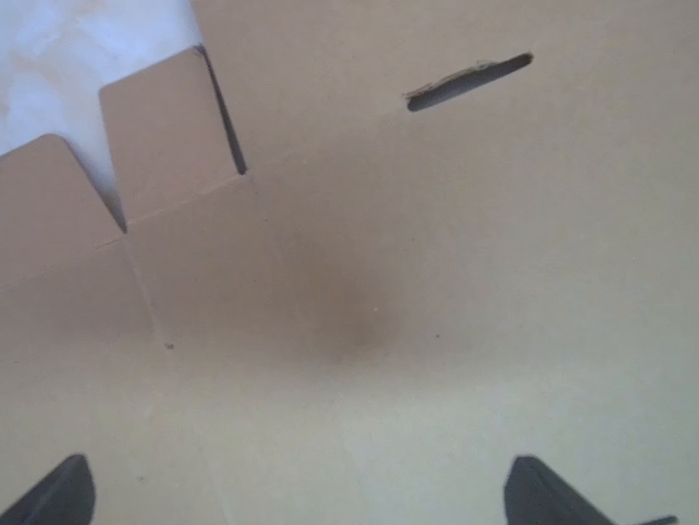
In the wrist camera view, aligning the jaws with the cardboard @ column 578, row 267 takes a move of 10 centimetres right and 1 centimetre up.
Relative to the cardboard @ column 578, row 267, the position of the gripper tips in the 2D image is lower.
